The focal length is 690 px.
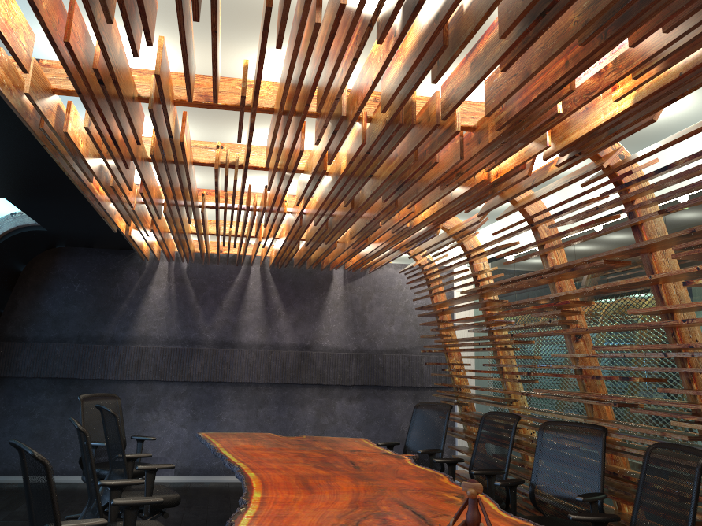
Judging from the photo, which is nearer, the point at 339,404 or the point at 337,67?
the point at 337,67

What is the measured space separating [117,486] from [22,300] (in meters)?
5.81

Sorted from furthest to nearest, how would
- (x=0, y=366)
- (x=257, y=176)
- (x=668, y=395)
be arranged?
(x=0, y=366) > (x=257, y=176) > (x=668, y=395)

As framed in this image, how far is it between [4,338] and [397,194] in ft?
21.8

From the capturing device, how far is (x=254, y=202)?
258 inches

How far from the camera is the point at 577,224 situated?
744cm

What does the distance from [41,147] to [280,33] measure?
2.91 m

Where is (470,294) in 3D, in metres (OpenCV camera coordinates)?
(1.23, 0.31, 7.22)

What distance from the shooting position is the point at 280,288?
10.3 m

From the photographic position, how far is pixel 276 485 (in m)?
4.81

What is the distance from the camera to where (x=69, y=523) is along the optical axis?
3616 millimetres

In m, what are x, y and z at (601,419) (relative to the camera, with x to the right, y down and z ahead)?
(1.92, 1.18, 5.54)

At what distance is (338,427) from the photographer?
10252 millimetres

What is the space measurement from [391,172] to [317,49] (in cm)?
183

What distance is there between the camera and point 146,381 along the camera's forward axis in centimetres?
986

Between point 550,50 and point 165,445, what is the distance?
8.38 meters

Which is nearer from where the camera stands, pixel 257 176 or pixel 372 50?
pixel 372 50

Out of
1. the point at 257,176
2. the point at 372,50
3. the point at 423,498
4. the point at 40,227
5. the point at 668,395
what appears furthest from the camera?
the point at 40,227

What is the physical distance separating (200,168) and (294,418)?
170 inches

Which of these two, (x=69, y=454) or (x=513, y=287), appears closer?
(x=513, y=287)

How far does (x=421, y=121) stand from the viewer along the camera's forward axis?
414 cm

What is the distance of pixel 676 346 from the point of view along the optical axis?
4.15 m

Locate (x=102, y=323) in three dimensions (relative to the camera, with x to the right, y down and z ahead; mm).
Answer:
(-3462, 821, 9846)
